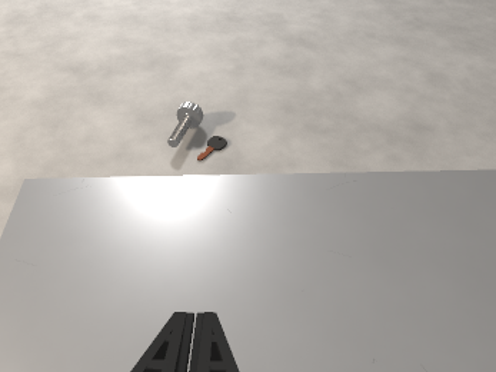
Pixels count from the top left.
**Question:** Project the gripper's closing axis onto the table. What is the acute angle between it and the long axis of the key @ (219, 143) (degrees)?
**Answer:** 55

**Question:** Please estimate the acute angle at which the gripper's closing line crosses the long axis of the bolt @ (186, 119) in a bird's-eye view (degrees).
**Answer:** 73

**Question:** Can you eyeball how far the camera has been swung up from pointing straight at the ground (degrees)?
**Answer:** 43

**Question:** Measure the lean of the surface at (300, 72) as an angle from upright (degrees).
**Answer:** 90

